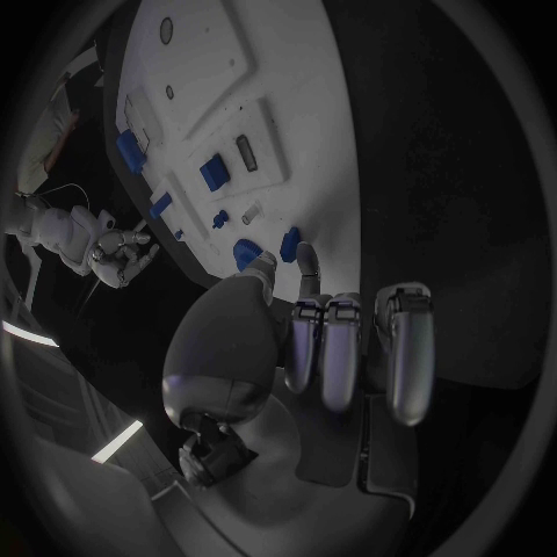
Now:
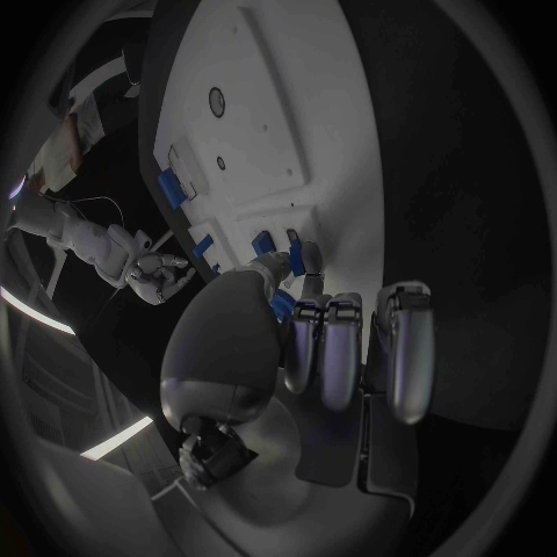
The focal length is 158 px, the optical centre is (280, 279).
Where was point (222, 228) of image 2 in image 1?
[179, 179]
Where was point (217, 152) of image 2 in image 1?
[166, 81]
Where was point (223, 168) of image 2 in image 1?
[172, 97]
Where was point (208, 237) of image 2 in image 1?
[166, 195]
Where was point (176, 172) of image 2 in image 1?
[133, 127]
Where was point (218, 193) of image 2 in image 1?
[172, 135]
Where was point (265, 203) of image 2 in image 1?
[214, 122]
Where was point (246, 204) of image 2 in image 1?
[197, 134]
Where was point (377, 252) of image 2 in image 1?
[348, 136]
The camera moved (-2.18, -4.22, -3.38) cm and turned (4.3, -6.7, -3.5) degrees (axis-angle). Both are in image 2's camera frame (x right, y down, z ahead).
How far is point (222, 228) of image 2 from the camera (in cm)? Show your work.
Match in image 1: (179, 179)
Lens distortion: too large to triangulate
Depth ~ 24.0 cm
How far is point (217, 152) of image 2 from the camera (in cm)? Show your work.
Match in image 1: (166, 81)
Lens distortion: too large to triangulate
Depth ~ 13.1 cm
